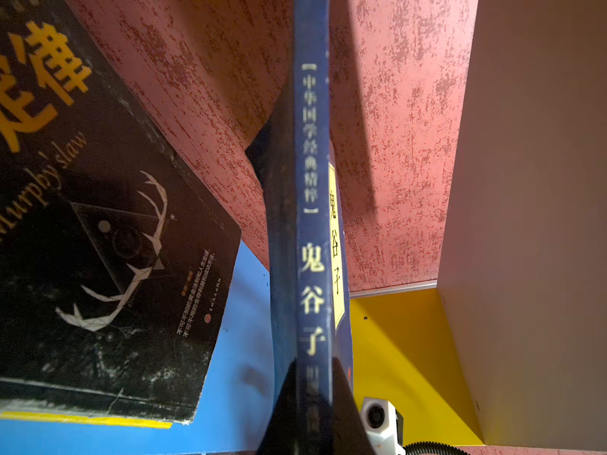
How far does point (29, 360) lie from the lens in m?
0.102

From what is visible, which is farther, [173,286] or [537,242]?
[173,286]

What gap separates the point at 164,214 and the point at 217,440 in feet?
0.647

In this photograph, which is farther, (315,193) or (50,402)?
(50,402)

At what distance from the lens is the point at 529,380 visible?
6.88 inches

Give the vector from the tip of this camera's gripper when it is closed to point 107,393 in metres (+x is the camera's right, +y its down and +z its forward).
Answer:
(-0.096, 0.024, 0.032)

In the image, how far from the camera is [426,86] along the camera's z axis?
0.318 meters

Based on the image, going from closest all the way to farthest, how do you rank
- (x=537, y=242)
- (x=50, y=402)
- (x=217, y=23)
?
1. (x=50, y=402)
2. (x=537, y=242)
3. (x=217, y=23)

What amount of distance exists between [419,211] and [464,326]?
0.834 feet

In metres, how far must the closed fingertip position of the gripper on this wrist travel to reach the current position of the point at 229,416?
0.215

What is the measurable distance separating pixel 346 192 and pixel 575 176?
374 mm

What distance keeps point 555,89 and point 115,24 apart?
385 millimetres

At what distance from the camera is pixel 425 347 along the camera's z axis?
0.395 meters

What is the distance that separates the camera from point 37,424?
0.124m

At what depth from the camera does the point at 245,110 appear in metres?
0.351

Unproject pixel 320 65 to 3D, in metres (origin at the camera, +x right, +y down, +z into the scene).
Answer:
(0.004, -0.038, 0.065)

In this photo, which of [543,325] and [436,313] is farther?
[436,313]

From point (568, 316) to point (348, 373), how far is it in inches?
4.44

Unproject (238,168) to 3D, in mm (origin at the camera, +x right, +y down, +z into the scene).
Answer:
(-108, -92, 436)

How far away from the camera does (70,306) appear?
0.118 metres

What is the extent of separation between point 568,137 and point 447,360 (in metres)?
0.369

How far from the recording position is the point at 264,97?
337 mm

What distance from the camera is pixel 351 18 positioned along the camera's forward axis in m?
0.266

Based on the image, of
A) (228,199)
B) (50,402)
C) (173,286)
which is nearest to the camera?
(50,402)

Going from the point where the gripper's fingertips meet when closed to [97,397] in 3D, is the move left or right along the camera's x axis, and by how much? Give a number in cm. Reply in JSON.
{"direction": "left", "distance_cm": 9.8}

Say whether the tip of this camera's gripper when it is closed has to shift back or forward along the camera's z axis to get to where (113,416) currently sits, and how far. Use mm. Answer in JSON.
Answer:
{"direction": "forward", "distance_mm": 35}

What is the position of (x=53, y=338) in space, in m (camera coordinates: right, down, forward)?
(-0.103, 0.043, 0.110)
